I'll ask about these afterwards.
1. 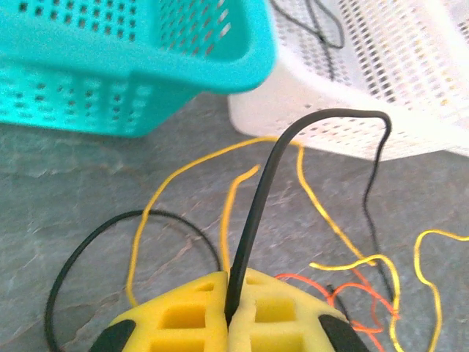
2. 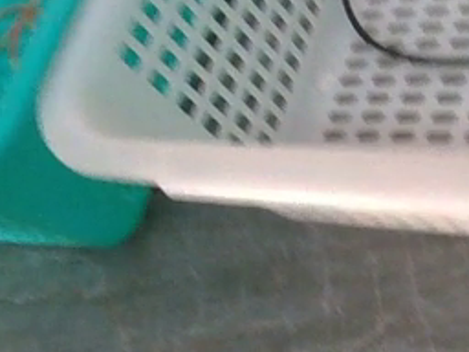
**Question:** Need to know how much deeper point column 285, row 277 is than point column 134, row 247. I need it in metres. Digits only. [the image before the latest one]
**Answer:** 0.040

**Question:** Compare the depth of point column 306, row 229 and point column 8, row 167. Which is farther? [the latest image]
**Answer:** point column 306, row 229

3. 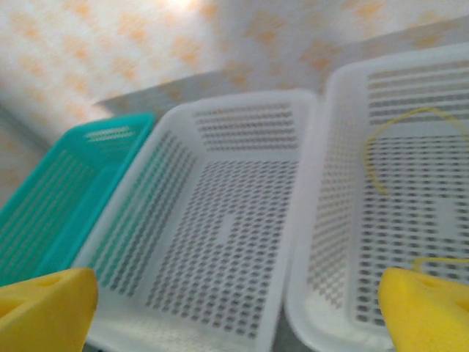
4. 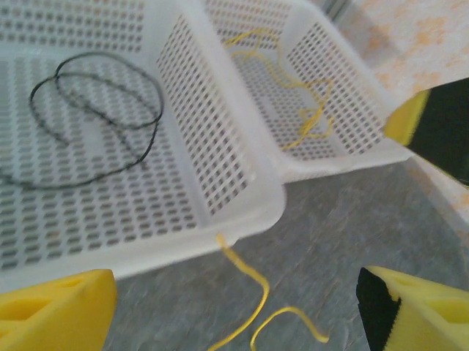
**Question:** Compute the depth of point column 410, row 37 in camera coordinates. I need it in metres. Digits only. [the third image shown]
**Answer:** 0.393

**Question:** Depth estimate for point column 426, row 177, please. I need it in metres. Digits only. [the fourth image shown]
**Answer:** 0.568

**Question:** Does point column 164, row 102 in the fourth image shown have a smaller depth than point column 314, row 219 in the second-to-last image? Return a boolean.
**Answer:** false

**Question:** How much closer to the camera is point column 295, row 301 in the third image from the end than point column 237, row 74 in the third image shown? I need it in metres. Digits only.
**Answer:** 0.217

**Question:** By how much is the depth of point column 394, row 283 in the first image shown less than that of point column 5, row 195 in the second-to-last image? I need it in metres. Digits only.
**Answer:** 0.478

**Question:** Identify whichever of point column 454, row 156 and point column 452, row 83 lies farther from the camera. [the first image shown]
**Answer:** point column 454, row 156

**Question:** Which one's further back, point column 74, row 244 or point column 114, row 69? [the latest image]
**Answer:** point column 114, row 69

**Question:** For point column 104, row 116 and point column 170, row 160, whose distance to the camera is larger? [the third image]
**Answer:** point column 104, row 116

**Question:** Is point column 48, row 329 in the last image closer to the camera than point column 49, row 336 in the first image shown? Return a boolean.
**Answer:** true

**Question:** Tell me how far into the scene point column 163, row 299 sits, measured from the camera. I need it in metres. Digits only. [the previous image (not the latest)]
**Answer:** 0.384

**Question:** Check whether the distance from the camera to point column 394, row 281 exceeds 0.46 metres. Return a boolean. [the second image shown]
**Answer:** false

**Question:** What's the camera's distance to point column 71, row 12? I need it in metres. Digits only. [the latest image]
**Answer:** 0.341

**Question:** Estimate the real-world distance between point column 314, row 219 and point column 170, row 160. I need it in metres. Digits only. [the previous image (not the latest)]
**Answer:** 0.283

